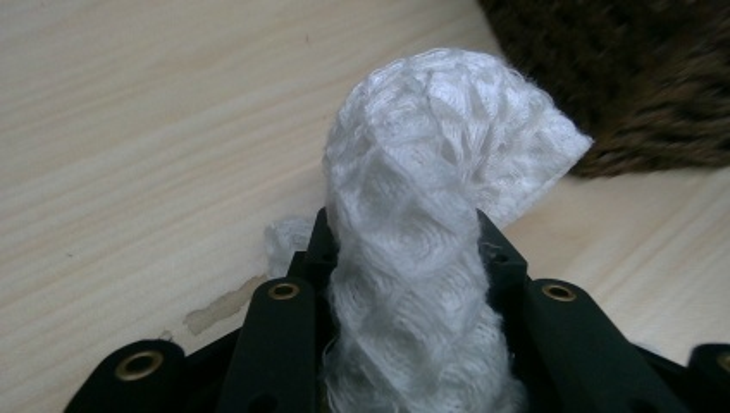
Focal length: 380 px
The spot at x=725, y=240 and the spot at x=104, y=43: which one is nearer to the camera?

spot at x=725, y=240

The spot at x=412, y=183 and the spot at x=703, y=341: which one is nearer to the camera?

spot at x=412, y=183

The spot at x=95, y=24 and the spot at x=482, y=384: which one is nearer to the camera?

spot at x=482, y=384

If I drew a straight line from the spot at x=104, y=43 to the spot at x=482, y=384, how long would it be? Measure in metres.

0.232

